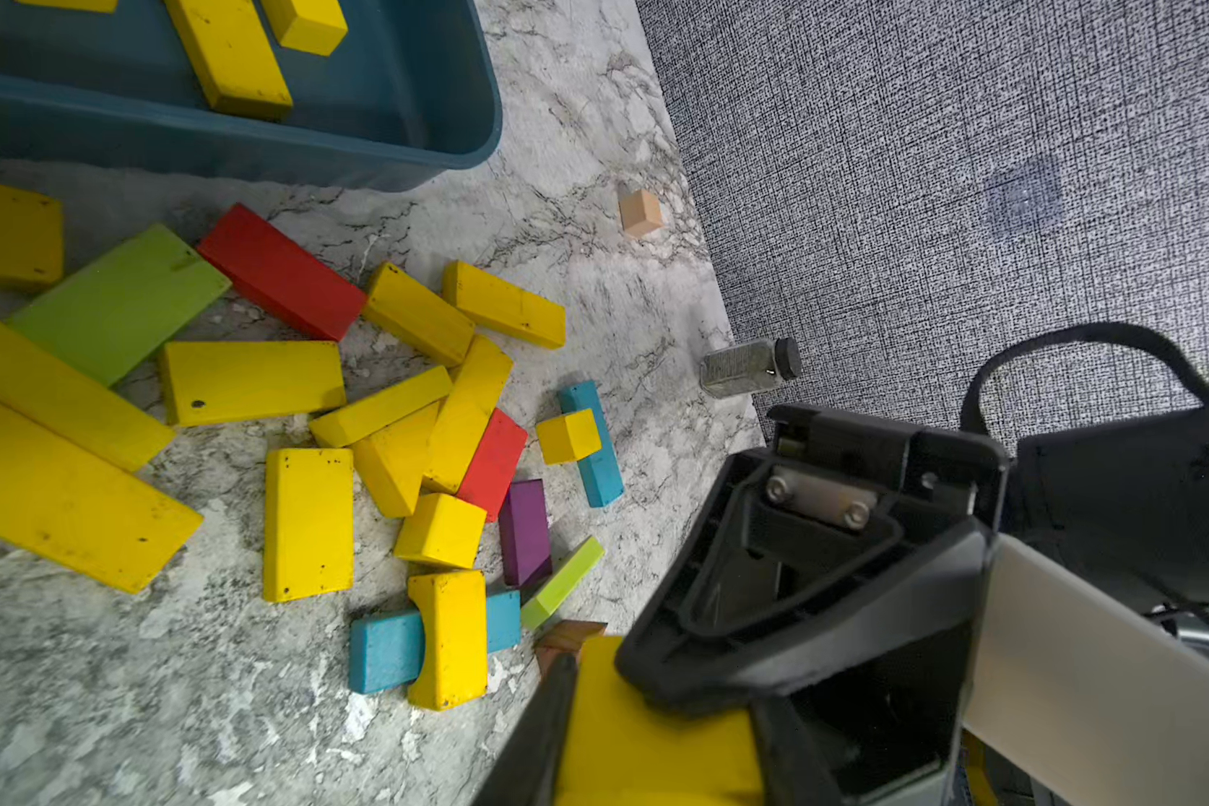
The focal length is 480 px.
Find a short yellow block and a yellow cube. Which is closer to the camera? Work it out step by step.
Short yellow block: at (448, 596), depth ≈ 23.7 cm
Yellow cube: at (568, 436), depth ≈ 32.4 cm
Depths: 23.7 < 32.4
Answer: short yellow block
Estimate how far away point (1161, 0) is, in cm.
45.9
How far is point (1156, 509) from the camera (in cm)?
14.1
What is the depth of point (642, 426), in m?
0.446
